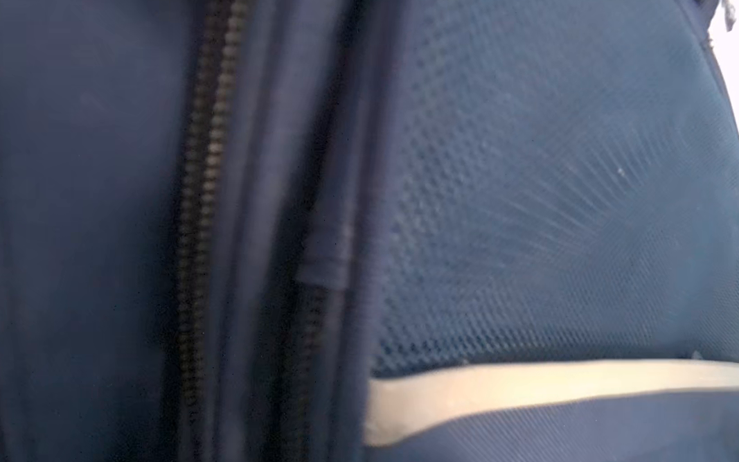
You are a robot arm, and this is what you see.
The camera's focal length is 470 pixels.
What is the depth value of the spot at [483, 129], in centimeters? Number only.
7.4
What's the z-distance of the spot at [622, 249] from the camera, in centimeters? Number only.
10.9
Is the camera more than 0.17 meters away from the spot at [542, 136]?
No.
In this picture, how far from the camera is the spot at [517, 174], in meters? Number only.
0.080
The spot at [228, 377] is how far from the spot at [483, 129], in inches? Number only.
2.2
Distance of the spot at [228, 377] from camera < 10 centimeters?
Yes.
